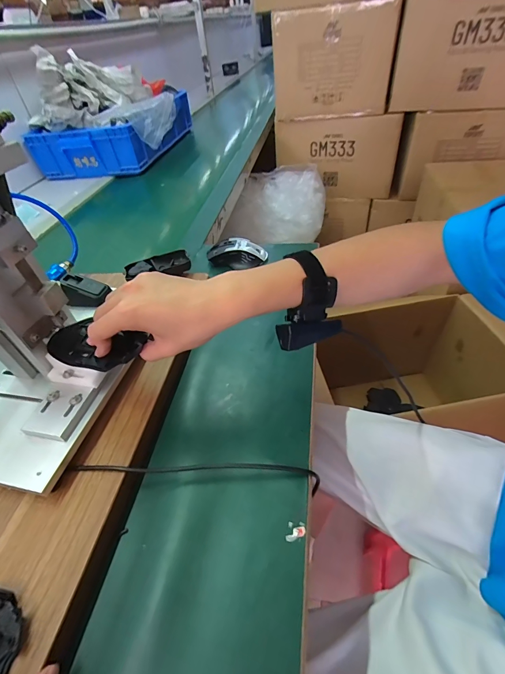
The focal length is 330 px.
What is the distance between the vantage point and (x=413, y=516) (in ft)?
1.373

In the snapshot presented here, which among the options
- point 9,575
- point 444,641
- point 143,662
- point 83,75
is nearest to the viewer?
point 143,662

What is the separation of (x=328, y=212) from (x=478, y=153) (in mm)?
643

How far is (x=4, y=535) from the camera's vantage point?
0.297 metres

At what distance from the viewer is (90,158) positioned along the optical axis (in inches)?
43.12

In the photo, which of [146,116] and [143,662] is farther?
[146,116]

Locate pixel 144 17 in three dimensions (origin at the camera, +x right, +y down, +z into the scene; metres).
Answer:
(-0.621, -1.835, 1.872)

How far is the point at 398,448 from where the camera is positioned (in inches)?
17.71

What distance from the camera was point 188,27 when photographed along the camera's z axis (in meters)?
1.858

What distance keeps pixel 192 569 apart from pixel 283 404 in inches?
7.45

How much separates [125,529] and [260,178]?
1355mm

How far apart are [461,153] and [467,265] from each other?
145.6cm

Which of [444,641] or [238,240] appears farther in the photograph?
[238,240]

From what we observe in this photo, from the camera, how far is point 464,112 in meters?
1.316

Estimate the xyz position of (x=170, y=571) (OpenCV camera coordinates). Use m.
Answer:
(-0.072, 0.205, 0.285)

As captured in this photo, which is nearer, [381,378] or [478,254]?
[478,254]

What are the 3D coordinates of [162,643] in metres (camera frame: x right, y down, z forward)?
(-0.069, 0.235, 0.250)

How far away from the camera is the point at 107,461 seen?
335 mm

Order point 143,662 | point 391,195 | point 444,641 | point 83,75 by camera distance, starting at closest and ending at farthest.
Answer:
1. point 143,662
2. point 444,641
3. point 83,75
4. point 391,195

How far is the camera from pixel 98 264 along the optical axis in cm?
135.9

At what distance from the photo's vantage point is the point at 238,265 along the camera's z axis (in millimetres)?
615

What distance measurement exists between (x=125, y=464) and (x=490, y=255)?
400 mm

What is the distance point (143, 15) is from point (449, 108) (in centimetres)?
177.2
